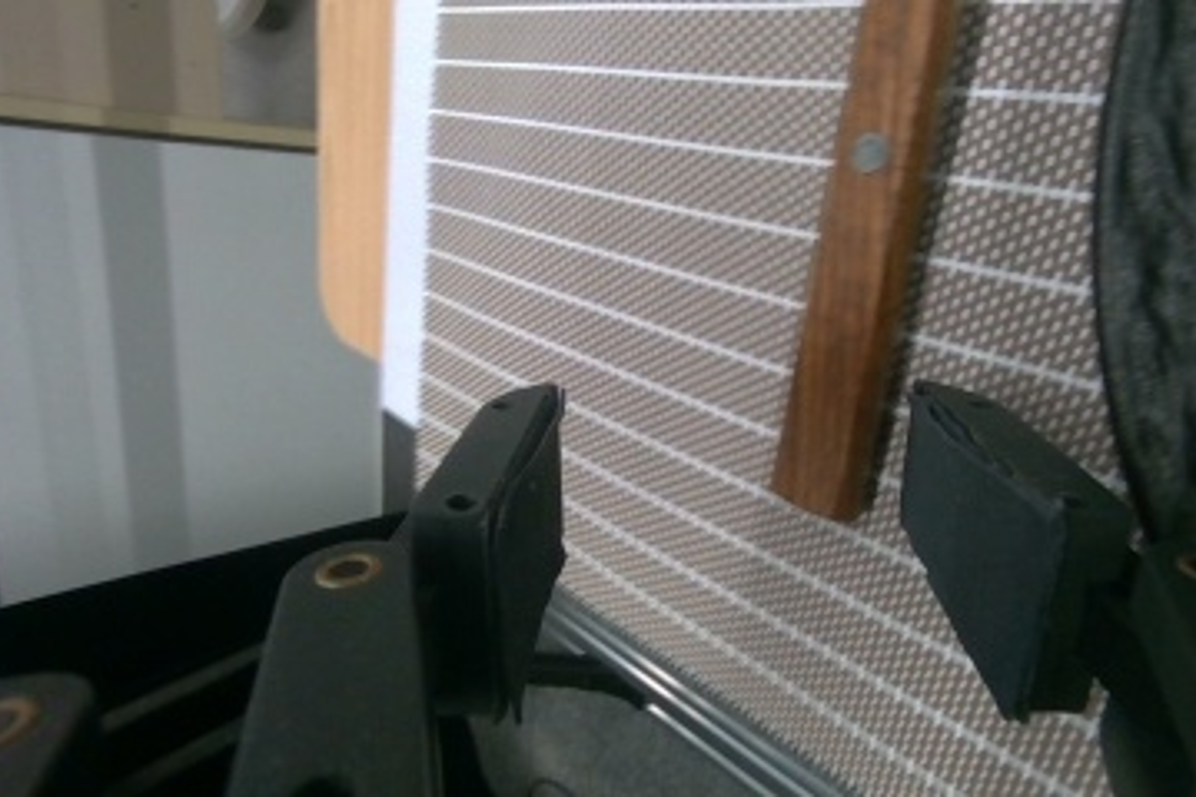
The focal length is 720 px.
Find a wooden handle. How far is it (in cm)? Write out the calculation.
Location: (875, 207)
Endpoints: (820, 246), (908, 263)
Size in pixels = sqrt((908 - 820)**2 + (263 - 246)**2) = 90 px
Physical size ~ 1.4 cm
Distance from the camera = focal length * physical size / size in pixels = 720 * 1.4 / 90 = 11.2 cm
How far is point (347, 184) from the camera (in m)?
0.28
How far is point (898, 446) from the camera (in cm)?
12.4
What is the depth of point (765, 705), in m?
0.15
